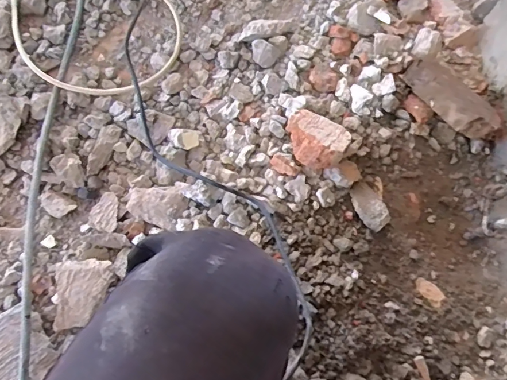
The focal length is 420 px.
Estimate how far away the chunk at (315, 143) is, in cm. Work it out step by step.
Edges: (286, 127), (344, 156)
Real size ≈ 9.8 cm
Apparent size = sqrt((344 - 286)^2 + (156 - 127)^2) = 65 px
Depth = focal length * real size / apparent size = 420 * 9.8 / 65 = 63.3 cm
